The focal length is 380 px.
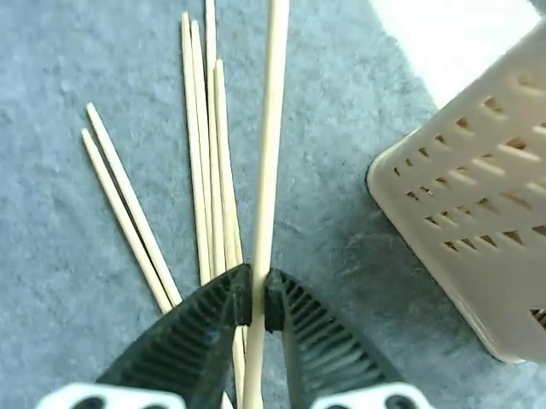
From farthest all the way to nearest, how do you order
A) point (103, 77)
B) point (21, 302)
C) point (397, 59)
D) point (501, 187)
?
point (397, 59)
point (103, 77)
point (21, 302)
point (501, 187)

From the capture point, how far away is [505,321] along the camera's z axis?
19.4 cm

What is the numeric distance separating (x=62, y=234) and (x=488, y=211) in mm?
206

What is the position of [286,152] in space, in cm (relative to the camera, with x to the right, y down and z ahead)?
(0.2, -3.1, 22.8)

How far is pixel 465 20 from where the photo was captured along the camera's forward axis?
26.0 cm

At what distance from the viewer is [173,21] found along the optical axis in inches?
9.14

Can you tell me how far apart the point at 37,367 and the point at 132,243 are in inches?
2.94

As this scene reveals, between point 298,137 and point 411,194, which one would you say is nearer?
point 411,194

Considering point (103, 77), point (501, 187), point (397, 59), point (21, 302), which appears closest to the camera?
point (501, 187)

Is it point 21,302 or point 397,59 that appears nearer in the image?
point 21,302

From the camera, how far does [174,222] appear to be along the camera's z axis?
0.214m

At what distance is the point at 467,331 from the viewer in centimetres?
22.2

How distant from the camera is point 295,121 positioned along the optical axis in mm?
232

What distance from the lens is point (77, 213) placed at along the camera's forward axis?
0.208 m

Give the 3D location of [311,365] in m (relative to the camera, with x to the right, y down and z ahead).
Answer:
(0.006, 0.035, 0.085)

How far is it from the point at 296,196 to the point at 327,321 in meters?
0.130

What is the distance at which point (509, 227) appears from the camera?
0.148 m

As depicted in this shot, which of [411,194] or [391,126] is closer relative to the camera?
[411,194]

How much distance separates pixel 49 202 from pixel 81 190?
1.7 centimetres

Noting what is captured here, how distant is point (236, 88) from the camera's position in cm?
23.1

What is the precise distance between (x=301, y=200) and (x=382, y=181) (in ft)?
0.156

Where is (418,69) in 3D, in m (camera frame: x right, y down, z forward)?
(0.087, -0.088, 0.249)

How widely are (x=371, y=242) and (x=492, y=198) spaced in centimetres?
8.7
